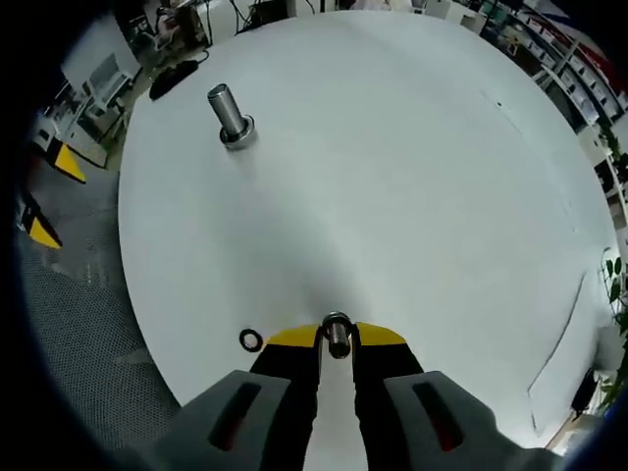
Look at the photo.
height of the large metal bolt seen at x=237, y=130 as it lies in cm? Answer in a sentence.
It stands 6.6 cm high.
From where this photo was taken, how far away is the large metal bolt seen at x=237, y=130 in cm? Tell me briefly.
Looks like 15.7 cm.
